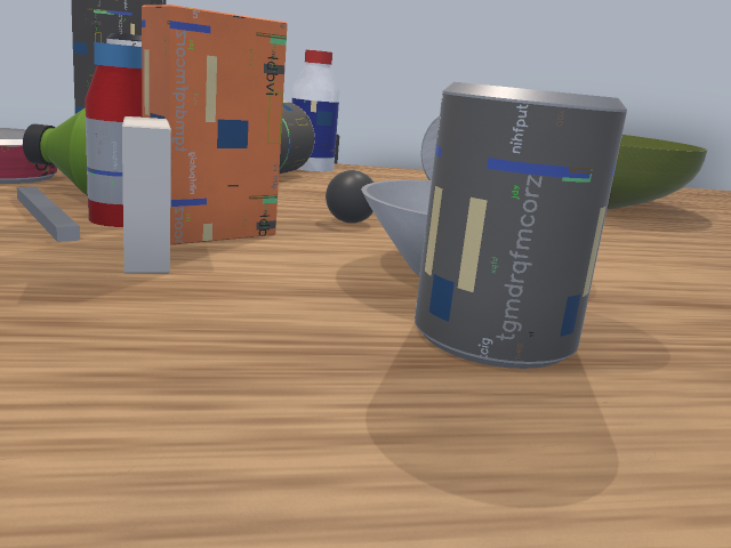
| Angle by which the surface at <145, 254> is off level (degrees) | 90 |
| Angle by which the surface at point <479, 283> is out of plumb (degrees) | 0 |
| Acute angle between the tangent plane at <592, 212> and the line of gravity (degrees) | 0 |
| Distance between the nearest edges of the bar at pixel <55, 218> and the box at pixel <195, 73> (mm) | 41 |
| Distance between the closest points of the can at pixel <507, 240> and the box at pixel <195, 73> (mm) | 156 |
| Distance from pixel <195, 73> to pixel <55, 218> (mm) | 123 |
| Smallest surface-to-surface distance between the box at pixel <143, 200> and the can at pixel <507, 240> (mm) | 133 |
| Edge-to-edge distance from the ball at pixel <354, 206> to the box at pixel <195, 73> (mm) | 56 |
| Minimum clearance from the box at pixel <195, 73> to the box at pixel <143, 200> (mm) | 9 |
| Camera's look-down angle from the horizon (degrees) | 17 |
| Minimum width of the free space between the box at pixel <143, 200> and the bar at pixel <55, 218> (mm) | 32 |
